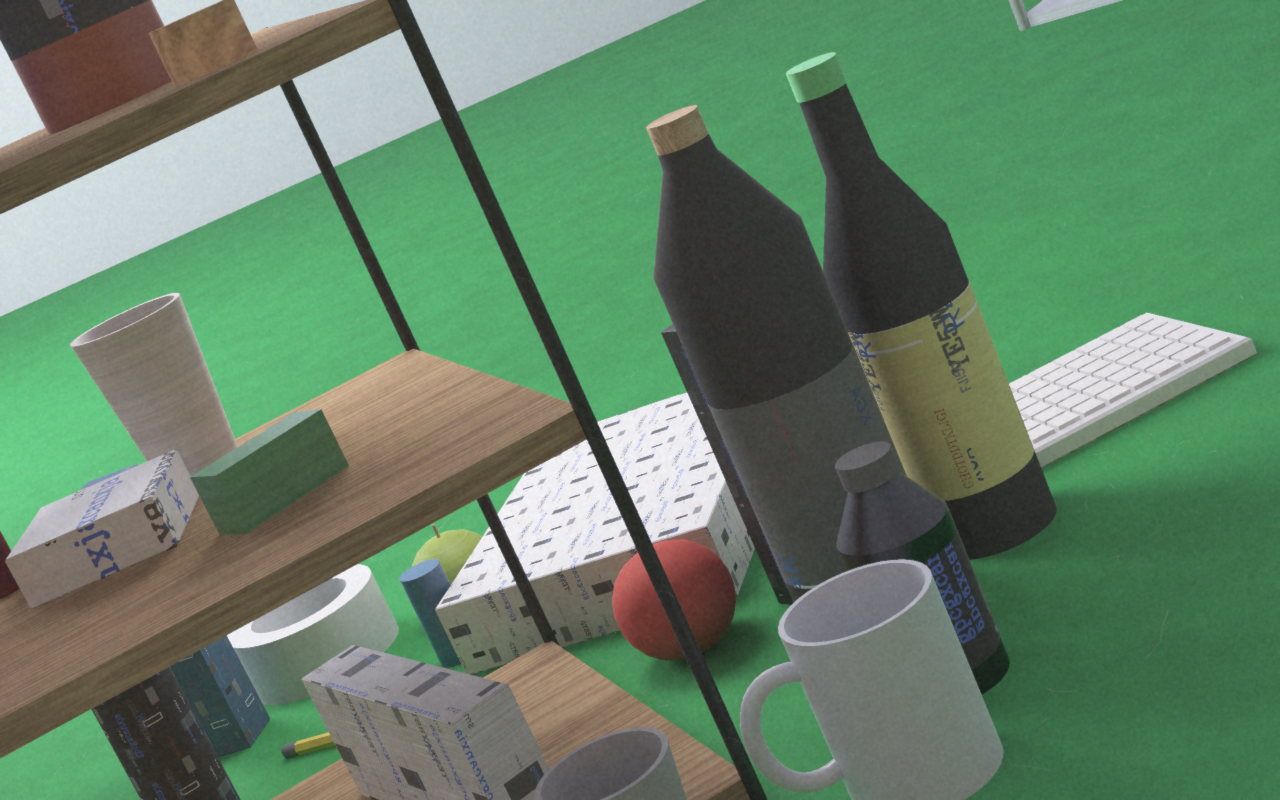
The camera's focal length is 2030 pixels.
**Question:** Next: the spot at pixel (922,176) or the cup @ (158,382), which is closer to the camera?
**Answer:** The cup @ (158,382).

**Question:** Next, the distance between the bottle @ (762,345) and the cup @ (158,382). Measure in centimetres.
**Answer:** 33.3 cm.

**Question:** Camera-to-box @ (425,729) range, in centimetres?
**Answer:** 105.2 cm.

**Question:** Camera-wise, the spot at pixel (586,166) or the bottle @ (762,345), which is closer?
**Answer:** The bottle @ (762,345).

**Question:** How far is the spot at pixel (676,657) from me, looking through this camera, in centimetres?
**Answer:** 120.9 cm.

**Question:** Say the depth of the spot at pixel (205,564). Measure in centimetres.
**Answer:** 97.8 cm.

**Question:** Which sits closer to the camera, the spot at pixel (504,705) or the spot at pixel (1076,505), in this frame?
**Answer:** The spot at pixel (504,705).

